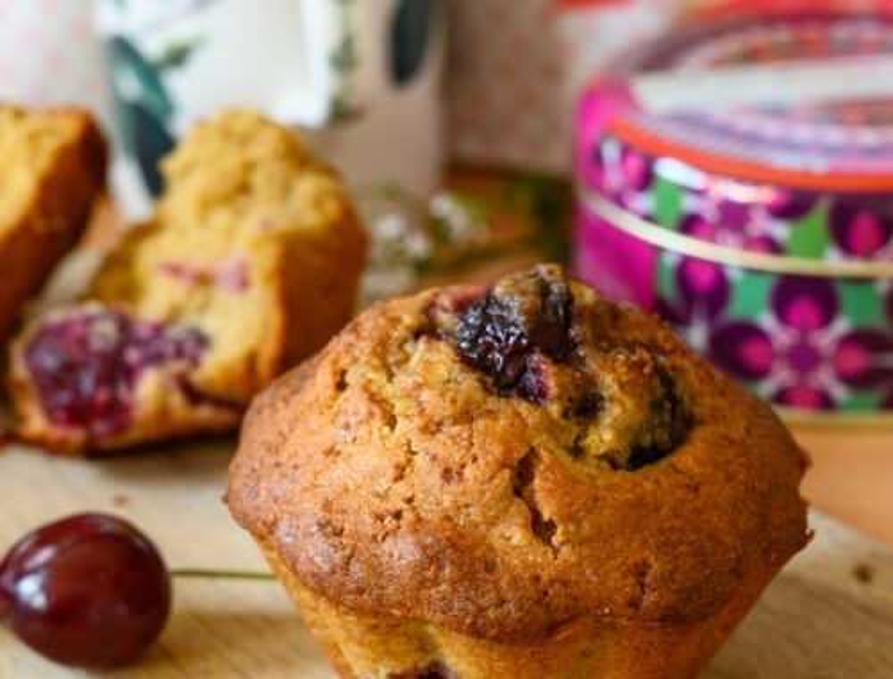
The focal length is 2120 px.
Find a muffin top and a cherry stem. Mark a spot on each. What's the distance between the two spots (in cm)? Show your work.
Muffin top: pixel (517, 463), depth ≈ 25.8 cm
Cherry stem: pixel (222, 574), depth ≈ 30.3 cm
Offset across the image ≈ 4.5 cm
Depth offset = 30.3 − 25.8 = 4.5 cm
Total distance = √(offset across the image² + depth offset²) = √(4.5² + 4.5²) = 6.4 cm
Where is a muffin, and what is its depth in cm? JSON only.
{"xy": [197, 297], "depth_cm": 33.5}
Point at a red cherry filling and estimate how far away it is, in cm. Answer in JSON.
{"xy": [102, 365], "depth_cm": 32.6}
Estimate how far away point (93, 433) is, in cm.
32.7
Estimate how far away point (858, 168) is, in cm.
33.4
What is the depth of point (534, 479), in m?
0.258
